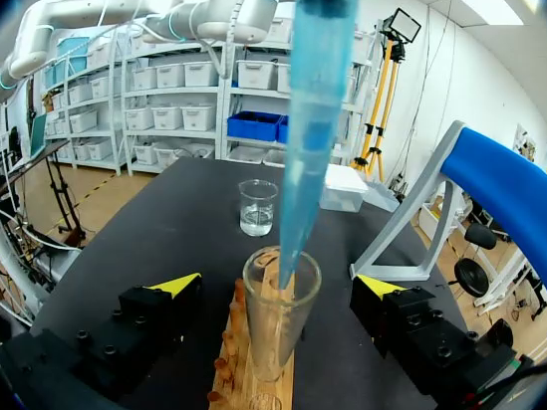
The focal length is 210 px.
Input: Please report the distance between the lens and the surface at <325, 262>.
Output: 0.33 meters
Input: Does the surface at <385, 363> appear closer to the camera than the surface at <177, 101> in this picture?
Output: yep
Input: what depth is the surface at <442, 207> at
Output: 0.24 meters
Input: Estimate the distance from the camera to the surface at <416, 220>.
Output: 1.96 meters
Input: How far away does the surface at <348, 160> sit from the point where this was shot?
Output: 1.82 meters
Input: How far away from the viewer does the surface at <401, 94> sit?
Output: 1.77 meters
